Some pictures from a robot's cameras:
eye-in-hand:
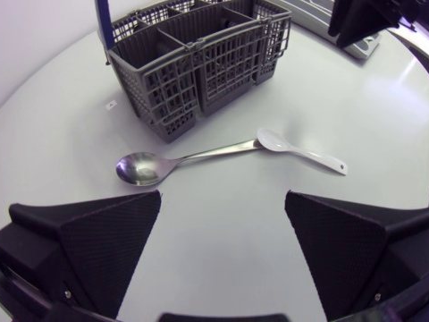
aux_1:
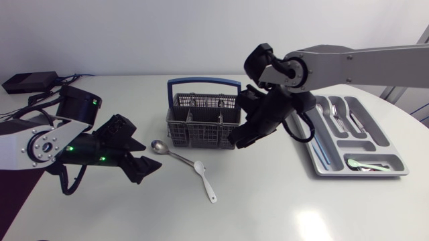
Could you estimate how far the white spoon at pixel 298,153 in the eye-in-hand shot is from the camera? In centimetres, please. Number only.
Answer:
23.3
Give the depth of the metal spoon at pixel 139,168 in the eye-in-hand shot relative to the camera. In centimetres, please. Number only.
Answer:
20.8
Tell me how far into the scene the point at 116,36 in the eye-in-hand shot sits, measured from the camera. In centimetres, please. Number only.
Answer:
21.5
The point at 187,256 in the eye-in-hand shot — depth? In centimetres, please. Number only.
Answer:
18.9
